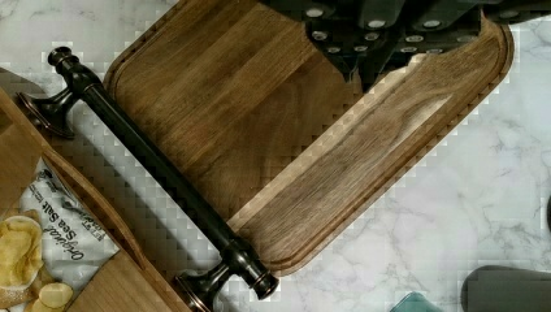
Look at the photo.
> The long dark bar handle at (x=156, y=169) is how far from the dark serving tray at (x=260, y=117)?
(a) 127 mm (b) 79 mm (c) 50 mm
a
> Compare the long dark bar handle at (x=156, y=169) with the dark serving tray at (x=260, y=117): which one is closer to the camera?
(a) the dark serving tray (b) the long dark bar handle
b
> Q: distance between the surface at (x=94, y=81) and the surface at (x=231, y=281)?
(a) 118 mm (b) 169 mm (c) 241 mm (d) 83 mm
c
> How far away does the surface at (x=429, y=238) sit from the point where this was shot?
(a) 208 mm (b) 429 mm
b
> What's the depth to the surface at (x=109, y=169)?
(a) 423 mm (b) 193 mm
a
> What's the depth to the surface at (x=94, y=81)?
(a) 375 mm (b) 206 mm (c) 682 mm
a
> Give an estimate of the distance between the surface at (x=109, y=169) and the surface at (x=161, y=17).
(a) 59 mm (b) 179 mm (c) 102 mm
b
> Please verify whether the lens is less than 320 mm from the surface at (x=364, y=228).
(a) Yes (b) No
b
